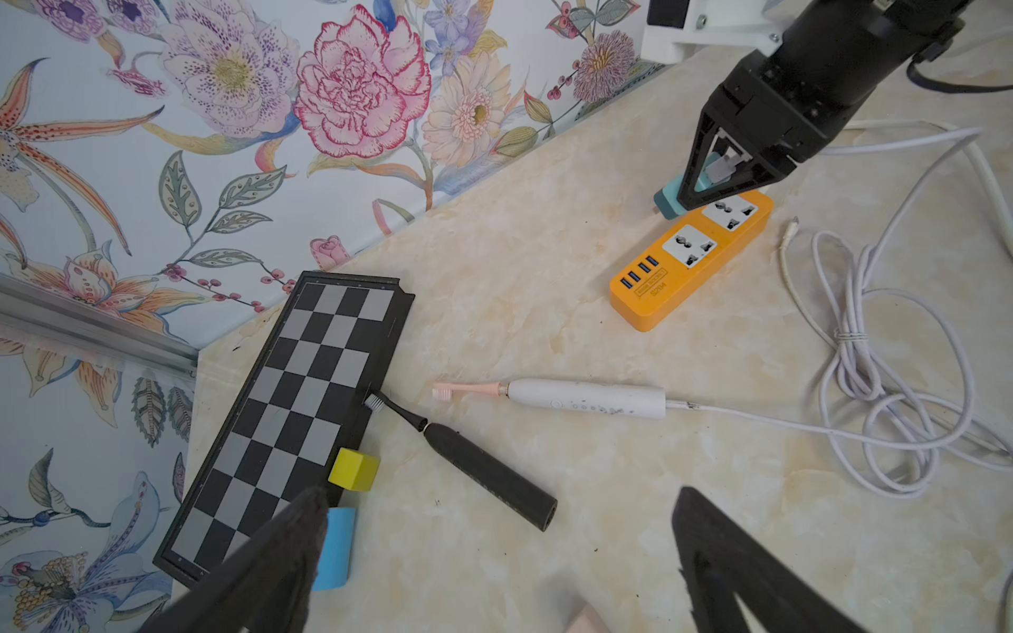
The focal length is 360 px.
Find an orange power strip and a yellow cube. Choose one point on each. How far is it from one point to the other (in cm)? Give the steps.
Orange power strip: pixel (708, 236), depth ≈ 31.9 cm
Yellow cube: pixel (353, 473), depth ≈ 32.9 cm
Gap across the image ≈ 38.3 cm
Depth gap = 32.9 - 31.9 = 1.0 cm
Straight-line distance = √(gap across the image² + depth gap²) = √(38.3² + 1.0²) = 38.3 cm
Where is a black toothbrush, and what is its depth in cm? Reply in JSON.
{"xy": [497, 478], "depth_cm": 29.6}
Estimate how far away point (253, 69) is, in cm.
34.0
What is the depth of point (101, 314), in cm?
45.2
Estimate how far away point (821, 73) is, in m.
0.185
